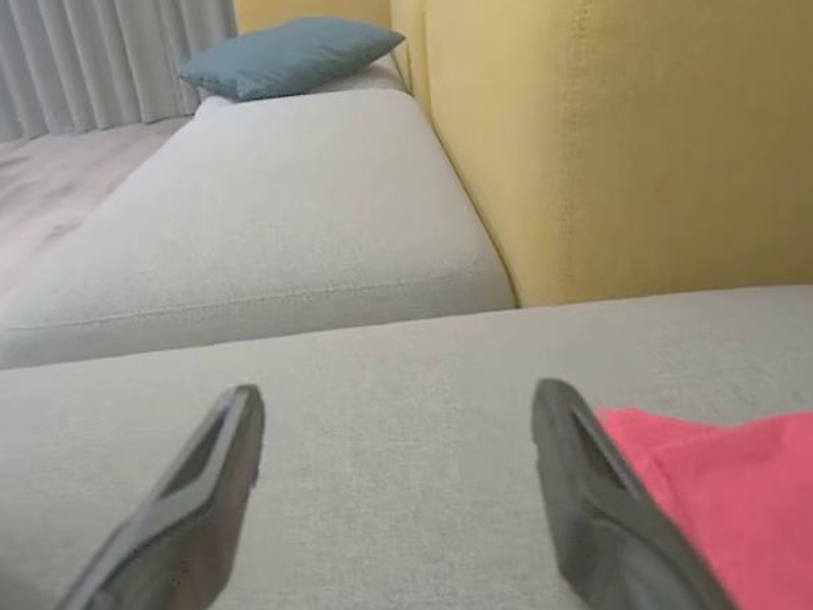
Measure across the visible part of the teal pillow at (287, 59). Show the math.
Real span: about 52.0 cm
Edge pixels: (197, 86), (386, 30)
Apparent span = sqrt((386 - 197)^2 + (86 - 30)^2) = 197 px
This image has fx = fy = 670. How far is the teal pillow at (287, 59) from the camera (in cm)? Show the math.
Distance = focal length * real span / apparent span = 670 * 52.0 / 197 = 176.9 cm
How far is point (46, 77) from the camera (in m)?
3.529
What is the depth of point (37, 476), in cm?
36.9
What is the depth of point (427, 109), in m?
1.571
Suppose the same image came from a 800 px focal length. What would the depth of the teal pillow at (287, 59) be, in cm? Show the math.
Distance = focal length * real span / apparent span = 800 * 52.0 / 197 = 211.2 cm
